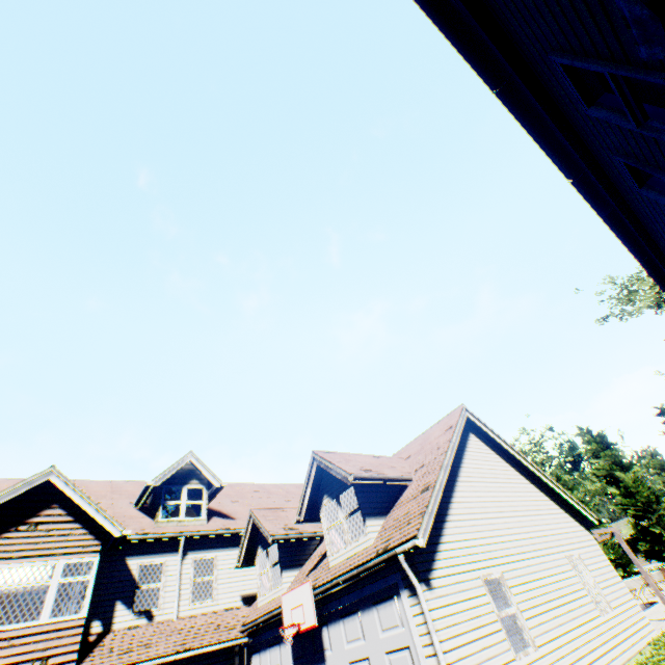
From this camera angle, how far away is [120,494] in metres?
16.7

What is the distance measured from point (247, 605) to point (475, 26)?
18.4 meters

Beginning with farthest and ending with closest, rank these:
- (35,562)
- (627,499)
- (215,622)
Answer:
1. (627,499)
2. (215,622)
3. (35,562)

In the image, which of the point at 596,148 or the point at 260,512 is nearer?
the point at 596,148

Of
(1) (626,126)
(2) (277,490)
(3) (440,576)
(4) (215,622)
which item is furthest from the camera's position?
(2) (277,490)

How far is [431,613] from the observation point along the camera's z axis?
7.02 metres

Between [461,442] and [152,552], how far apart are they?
12.8 meters

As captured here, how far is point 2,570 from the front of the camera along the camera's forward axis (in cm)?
1202

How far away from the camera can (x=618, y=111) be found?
12.5 feet

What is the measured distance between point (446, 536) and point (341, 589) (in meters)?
3.32

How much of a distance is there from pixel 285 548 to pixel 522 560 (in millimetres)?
8009

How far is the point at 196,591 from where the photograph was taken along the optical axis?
15.1 metres

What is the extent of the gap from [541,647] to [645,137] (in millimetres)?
10747

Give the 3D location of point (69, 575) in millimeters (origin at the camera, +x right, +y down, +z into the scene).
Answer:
(-8665, 7981, 10938)

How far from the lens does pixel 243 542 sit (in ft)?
45.0

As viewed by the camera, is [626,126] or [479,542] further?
[479,542]

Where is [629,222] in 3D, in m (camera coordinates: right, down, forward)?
(5.96, -2.20, 6.68)

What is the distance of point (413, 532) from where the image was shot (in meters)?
7.69

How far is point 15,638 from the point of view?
364 inches

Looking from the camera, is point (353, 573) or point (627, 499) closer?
point (353, 573)

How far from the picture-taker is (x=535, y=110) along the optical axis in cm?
470

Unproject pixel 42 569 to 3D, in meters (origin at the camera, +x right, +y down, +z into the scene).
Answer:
(-11.18, 9.14, 12.80)

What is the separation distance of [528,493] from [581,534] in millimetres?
2646
